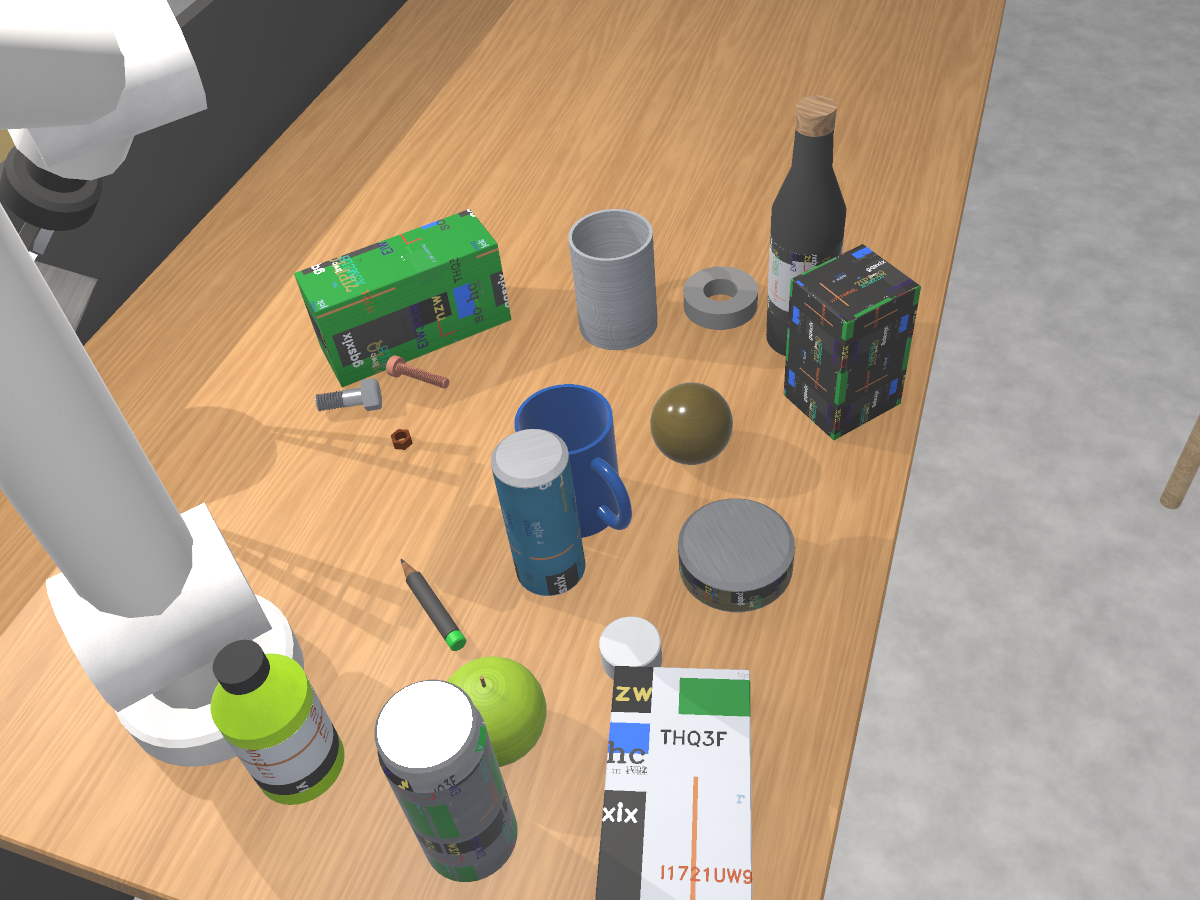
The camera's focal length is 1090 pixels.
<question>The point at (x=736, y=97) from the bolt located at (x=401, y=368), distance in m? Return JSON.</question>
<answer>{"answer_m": 0.558}</answer>
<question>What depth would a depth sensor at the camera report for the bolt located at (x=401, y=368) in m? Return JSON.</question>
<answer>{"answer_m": 0.981}</answer>
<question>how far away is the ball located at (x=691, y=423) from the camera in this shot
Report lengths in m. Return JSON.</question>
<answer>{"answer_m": 0.844}</answer>
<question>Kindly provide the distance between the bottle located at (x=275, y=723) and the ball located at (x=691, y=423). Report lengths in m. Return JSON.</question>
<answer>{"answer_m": 0.376}</answer>
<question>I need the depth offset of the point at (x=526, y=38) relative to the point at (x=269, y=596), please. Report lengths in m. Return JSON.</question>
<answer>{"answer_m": 0.569}</answer>
